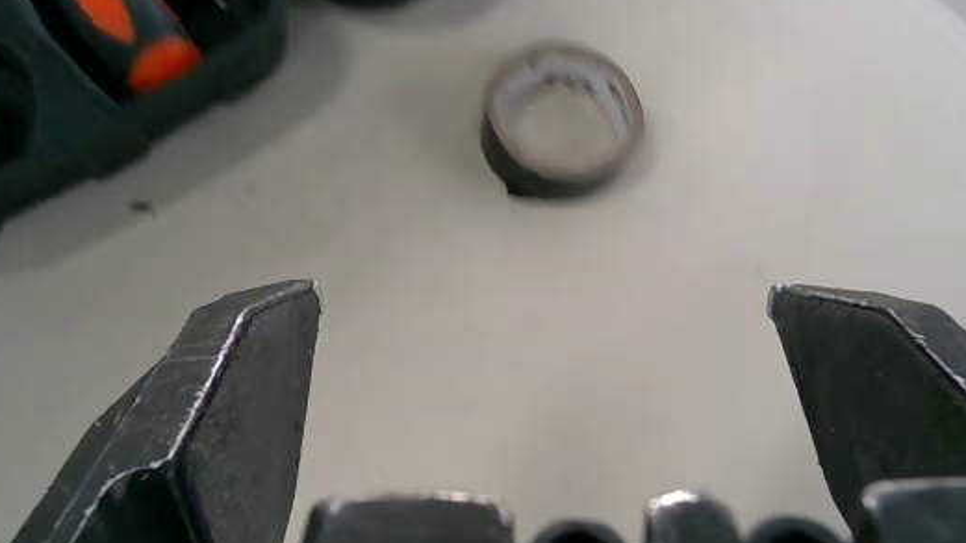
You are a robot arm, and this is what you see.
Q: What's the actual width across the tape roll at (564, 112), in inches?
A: Looks like 1.8 in.
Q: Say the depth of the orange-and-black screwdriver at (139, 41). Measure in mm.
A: 203 mm from the camera.
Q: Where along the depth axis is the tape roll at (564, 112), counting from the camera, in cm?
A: 20.8 cm, roughly.
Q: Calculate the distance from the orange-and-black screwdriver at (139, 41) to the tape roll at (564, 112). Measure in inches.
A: Straight line: 4.8 in.
